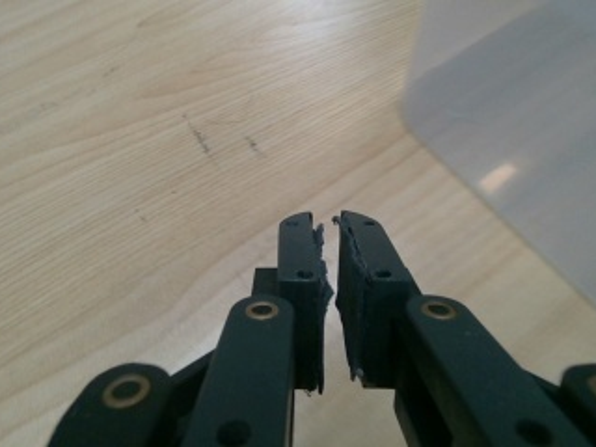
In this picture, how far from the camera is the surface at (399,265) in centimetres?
The surface at (399,265) is at a depth of 8.3 centimeters.
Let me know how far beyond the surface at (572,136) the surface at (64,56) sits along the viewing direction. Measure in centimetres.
Compared with the surface at (572,136), the surface at (64,56) is farther from the lens by 3.5 centimeters.
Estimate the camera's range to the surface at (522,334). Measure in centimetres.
From the lens, the surface at (522,334) is about 16.0 centimeters away.
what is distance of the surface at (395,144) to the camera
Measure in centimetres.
The surface at (395,144) is at a depth of 20.1 centimeters.
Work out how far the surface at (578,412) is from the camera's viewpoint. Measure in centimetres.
The surface at (578,412) sits 5.5 centimeters from the camera.
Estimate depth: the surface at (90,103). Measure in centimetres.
The surface at (90,103) appears at a camera distance of 21.8 centimeters.
